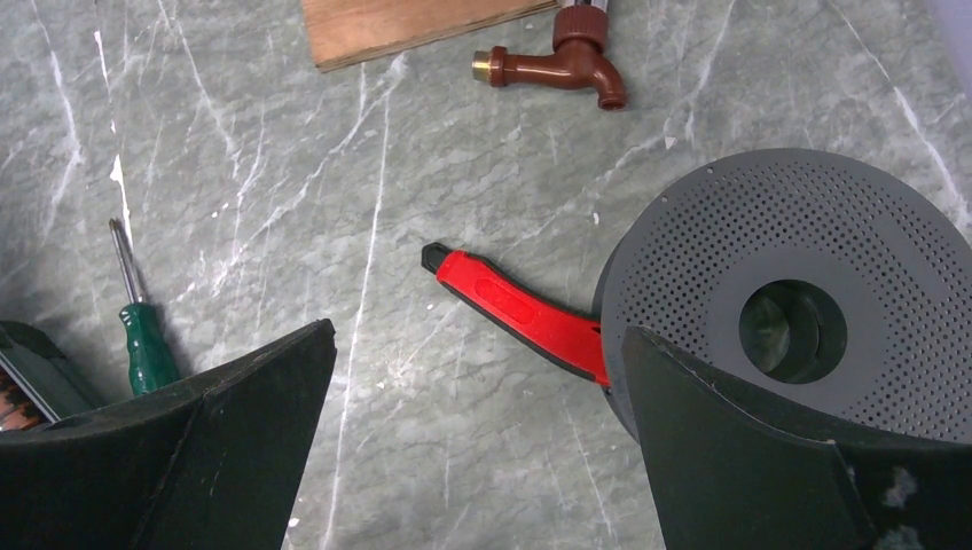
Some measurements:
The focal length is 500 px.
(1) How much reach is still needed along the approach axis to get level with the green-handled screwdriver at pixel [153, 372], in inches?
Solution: 3.2 in forward.
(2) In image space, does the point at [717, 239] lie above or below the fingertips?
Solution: In the photo, the point at [717, 239] is above the fingertips.
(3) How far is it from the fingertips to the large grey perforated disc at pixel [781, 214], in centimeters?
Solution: The fingertips are 20.5 cm from the large grey perforated disc at pixel [781, 214].
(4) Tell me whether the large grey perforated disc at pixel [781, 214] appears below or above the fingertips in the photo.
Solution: In the photo, the large grey perforated disc at pixel [781, 214] is above the fingertips.
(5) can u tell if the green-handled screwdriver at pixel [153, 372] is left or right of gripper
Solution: Going by the photo, left.
